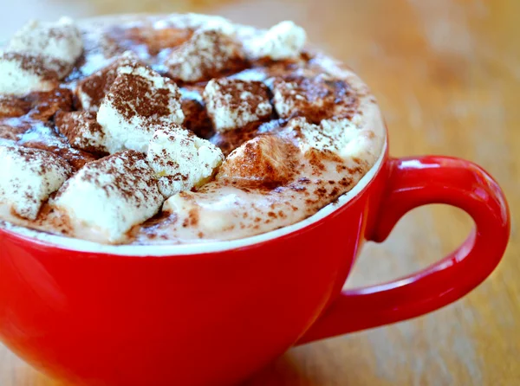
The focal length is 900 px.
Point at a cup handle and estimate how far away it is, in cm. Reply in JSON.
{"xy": [444, 272], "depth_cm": 23.4}
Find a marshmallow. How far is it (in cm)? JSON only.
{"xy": [111, 195], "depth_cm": 18.5}
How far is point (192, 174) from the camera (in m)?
0.20
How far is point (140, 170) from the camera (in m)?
0.20
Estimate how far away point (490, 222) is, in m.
0.22
